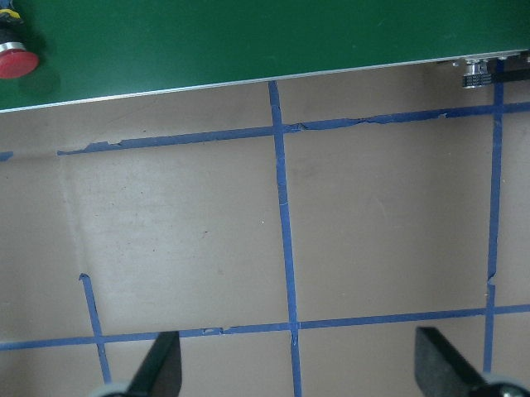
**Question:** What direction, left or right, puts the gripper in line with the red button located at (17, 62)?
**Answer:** Left

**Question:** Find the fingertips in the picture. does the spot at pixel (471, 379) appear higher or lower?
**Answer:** Lower

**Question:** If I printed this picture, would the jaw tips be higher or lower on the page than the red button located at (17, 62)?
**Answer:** Lower

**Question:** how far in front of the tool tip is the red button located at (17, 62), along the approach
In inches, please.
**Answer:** 7.3 in

